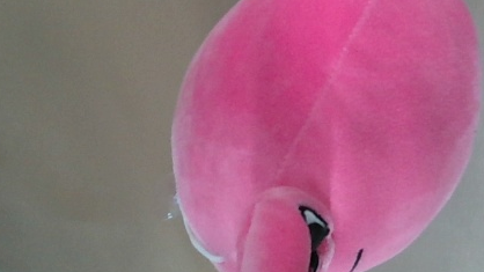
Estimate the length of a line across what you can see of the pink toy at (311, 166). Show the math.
Real size ~ 11.7 cm
Opposite edges: (189, 69), (408, 243)
Size in pixels = sqrt((408 - 189)**2 + (243 - 69)**2) = 280 px
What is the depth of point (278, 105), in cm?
16.7
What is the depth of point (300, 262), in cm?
13.8
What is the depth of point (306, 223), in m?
0.149
